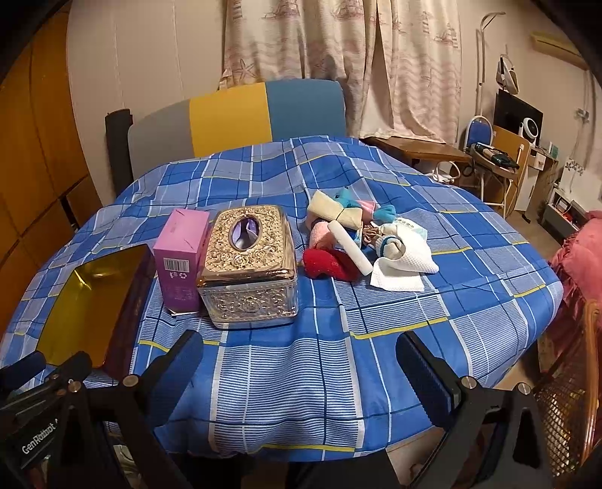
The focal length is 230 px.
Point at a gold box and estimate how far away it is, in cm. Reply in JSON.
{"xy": [247, 282], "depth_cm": 25.2}
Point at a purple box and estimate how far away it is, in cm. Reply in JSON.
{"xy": [178, 246], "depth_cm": 25.6}
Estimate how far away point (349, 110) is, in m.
1.033
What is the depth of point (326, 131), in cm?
100.4
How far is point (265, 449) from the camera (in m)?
0.203
